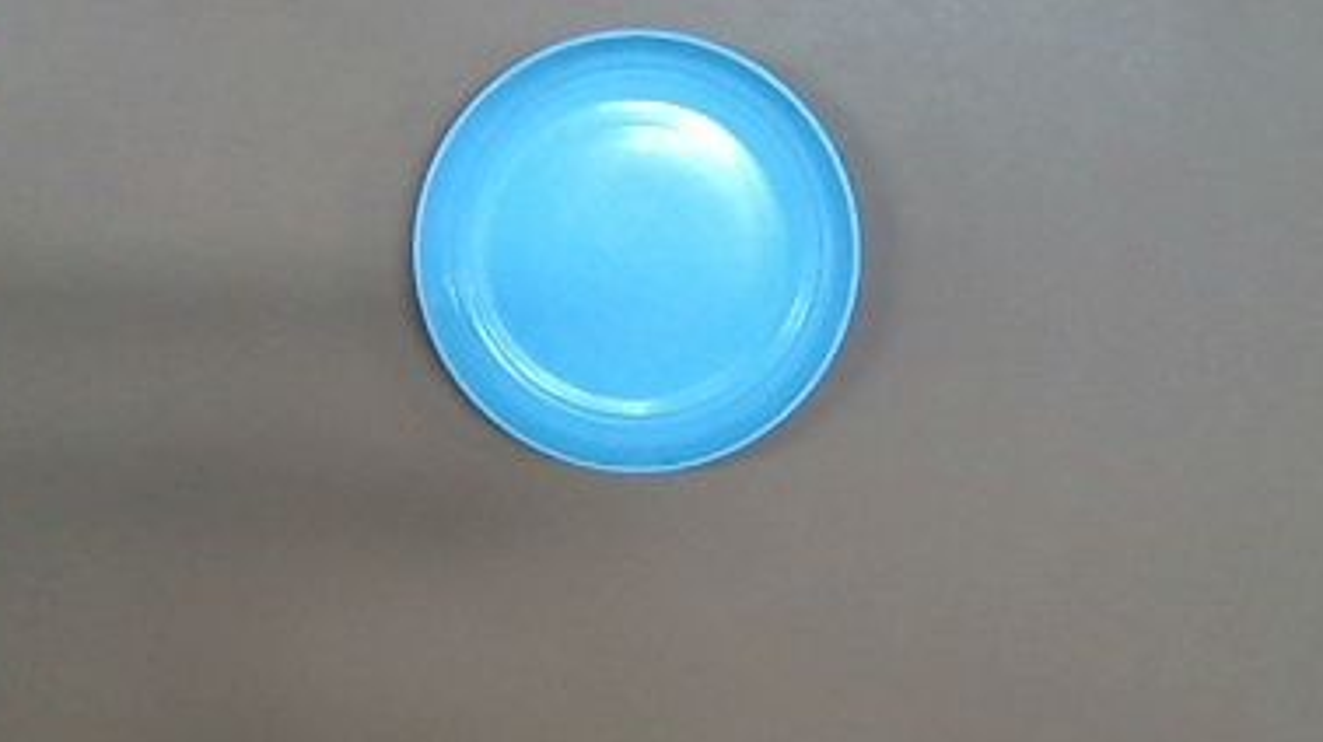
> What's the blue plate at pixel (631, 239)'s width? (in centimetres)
19.6
